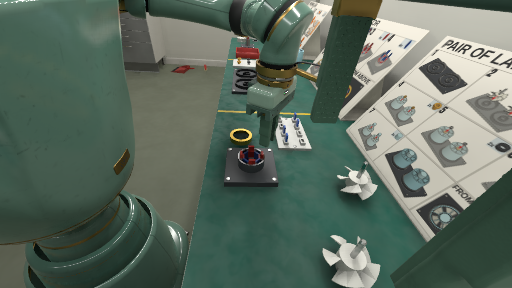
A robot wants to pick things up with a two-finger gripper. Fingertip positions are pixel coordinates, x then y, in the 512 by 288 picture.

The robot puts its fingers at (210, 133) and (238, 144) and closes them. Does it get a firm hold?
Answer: No

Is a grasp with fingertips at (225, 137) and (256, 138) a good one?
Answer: Yes

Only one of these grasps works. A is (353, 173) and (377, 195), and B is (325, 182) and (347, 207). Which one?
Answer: A

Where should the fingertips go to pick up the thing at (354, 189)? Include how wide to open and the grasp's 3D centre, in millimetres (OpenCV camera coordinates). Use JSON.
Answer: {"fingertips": [[344, 170], [368, 169]], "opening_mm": 52, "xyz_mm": [200, 52, 410]}

